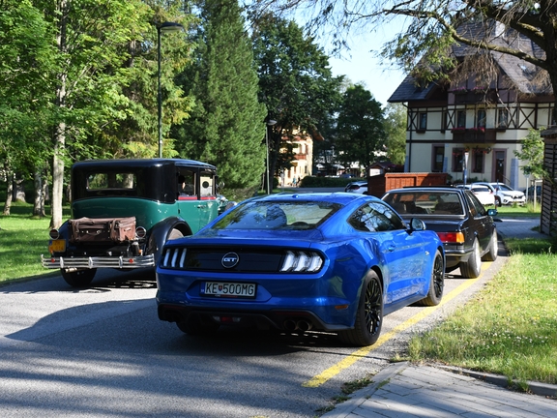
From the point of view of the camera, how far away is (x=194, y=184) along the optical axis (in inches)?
526

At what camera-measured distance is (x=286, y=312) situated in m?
6.37

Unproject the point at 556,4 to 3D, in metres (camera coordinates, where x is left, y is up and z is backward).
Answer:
(-4.03, 2.96, -10.88)

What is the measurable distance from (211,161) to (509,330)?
1856 inches

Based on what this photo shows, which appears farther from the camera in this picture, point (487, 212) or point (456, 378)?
point (487, 212)

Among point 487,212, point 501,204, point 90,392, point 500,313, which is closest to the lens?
point 90,392

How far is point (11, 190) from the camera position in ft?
145

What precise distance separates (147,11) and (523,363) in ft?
87.6

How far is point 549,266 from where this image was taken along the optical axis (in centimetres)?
1400

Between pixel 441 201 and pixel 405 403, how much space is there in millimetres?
8382

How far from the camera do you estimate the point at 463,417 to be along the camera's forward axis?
4734mm

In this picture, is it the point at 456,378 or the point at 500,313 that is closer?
the point at 456,378

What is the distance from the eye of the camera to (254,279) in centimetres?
648

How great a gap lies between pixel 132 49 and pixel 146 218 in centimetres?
2744

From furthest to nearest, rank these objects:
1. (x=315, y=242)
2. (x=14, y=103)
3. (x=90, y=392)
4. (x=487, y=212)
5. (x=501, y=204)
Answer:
1. (x=501, y=204)
2. (x=14, y=103)
3. (x=487, y=212)
4. (x=315, y=242)
5. (x=90, y=392)

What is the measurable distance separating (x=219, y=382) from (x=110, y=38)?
70.1 feet

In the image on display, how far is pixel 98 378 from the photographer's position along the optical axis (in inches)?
231

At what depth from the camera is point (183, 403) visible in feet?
17.0

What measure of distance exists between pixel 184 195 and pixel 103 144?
26727 millimetres

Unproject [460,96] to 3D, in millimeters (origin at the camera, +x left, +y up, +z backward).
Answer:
(-15463, 9558, -63612)

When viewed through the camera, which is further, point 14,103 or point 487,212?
point 14,103

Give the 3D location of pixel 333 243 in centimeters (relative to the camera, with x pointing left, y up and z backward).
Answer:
(-49, -31, -668)

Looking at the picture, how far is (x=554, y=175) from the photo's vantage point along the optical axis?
2231 cm
